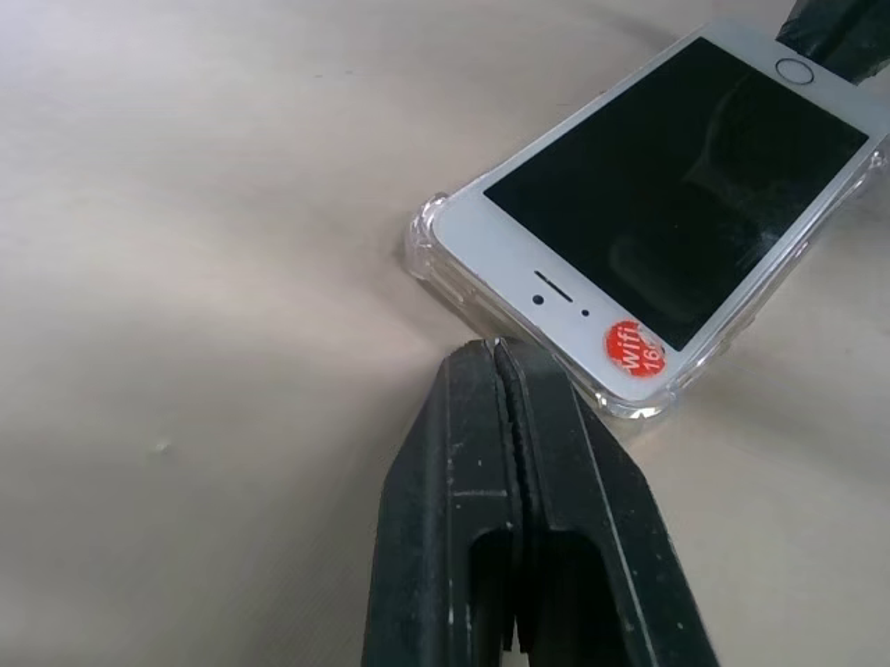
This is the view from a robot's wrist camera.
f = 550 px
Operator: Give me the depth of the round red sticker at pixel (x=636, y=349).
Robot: About 10.1 centimetres.
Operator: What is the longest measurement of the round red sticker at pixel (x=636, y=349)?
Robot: Estimated 1.2 centimetres.
